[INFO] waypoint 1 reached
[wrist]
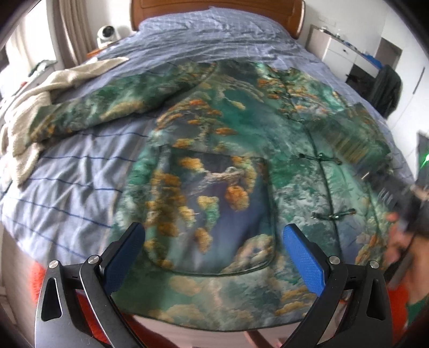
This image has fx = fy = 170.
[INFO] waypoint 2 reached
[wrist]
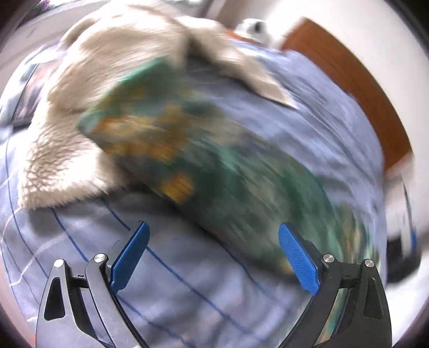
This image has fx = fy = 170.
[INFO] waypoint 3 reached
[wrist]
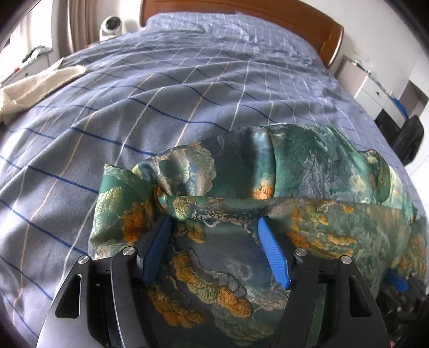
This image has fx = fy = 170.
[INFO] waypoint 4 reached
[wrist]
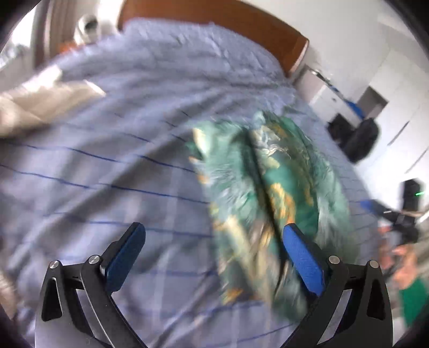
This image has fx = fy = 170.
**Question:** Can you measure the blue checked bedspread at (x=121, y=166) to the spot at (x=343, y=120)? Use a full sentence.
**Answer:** Going straight from the blue checked bedspread at (x=121, y=166) to the spot at (x=343, y=120) covers 216.8 cm.

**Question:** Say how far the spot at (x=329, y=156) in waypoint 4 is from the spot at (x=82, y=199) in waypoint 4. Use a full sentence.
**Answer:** As the crow flies, the spot at (x=329, y=156) in waypoint 4 to the spot at (x=82, y=199) in waypoint 4 is 75.4 cm.

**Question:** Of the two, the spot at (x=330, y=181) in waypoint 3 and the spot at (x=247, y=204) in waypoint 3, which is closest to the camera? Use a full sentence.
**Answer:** Between the spot at (x=330, y=181) in waypoint 3 and the spot at (x=247, y=204) in waypoint 3, the one that comes first in depth is the spot at (x=247, y=204) in waypoint 3.

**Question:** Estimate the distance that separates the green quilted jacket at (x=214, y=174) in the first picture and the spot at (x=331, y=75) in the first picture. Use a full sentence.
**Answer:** The vector from the green quilted jacket at (x=214, y=174) in the first picture to the spot at (x=331, y=75) in the first picture has a length of 86.5 cm.

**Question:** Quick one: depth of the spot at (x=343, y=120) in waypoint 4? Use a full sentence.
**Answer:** The depth of the spot at (x=343, y=120) in waypoint 4 is 141.2 cm.

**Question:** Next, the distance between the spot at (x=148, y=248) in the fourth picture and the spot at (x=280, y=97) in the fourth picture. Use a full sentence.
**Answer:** The distance of the spot at (x=148, y=248) in the fourth picture from the spot at (x=280, y=97) in the fourth picture is about 90.0 cm.

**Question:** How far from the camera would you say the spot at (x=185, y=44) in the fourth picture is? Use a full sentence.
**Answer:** The camera depth at the spot at (x=185, y=44) in the fourth picture is 82.5 cm.

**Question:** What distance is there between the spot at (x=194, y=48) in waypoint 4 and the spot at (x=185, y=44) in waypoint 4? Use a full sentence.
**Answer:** The segment joining the spot at (x=194, y=48) in waypoint 4 and the spot at (x=185, y=44) in waypoint 4 has a length of 7.4 cm.

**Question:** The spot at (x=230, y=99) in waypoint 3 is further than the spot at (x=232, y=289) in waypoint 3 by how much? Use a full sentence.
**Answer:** The front-to-back separation from the spot at (x=232, y=289) in waypoint 3 back to the spot at (x=230, y=99) in waypoint 3 is 12.7 cm.

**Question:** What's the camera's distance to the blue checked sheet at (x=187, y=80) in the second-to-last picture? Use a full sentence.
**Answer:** The depth of the blue checked sheet at (x=187, y=80) in the second-to-last picture is 22.1 cm.

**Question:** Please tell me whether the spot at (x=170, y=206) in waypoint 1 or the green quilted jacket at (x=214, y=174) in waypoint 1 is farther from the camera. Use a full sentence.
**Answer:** Depth comparison of the spot at (x=170, y=206) in waypoint 1 and the green quilted jacket at (x=214, y=174) in waypoint 1: the farther is the green quilted jacket at (x=214, y=174) in waypoint 1.

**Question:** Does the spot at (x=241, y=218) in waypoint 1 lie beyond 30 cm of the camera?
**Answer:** no

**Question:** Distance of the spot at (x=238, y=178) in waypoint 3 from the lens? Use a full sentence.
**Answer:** By my estimate, the spot at (x=238, y=178) in waypoint 3 is 12.8 cm from the camera.

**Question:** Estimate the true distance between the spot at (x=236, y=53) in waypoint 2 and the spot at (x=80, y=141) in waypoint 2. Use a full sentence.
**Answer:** The actual distance between the spot at (x=236, y=53) in waypoint 2 and the spot at (x=80, y=141) in waypoint 2 is close to 32.6 cm.

